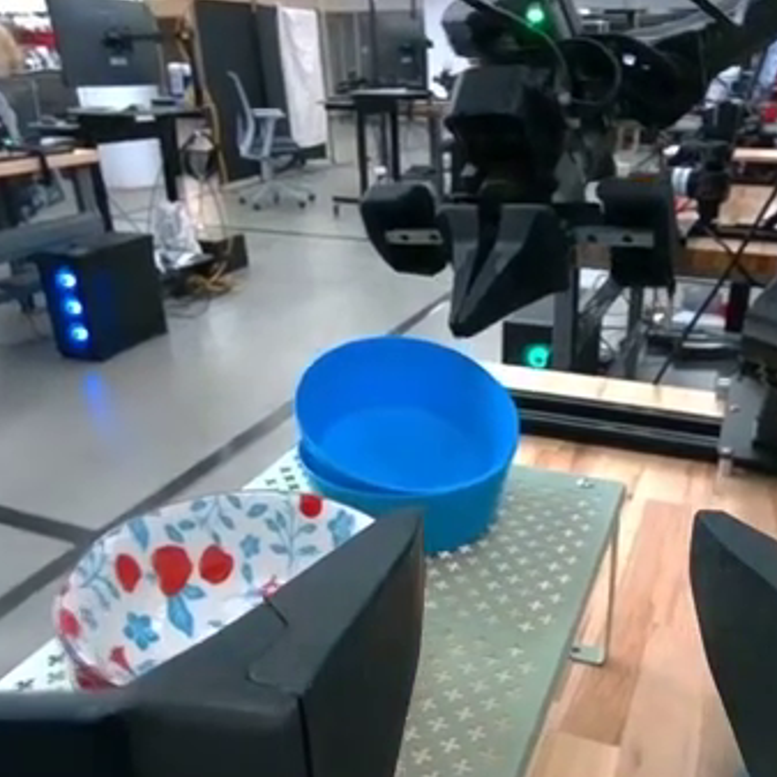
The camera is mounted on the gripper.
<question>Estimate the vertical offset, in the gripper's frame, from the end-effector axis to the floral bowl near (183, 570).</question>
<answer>Move 4.0 inches down.</answer>
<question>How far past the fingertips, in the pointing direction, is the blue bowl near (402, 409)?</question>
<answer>13.1 inches or so.</answer>
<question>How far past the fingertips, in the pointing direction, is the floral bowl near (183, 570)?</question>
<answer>6.4 inches or so.</answer>
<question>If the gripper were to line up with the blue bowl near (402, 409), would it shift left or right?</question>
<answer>Left, as far as I can tell.</answer>
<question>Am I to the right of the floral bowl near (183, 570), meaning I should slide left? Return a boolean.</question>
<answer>True</answer>
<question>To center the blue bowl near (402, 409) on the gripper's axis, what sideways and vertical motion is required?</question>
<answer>You'd move 2.8 inches left and 3.7 inches down.</answer>
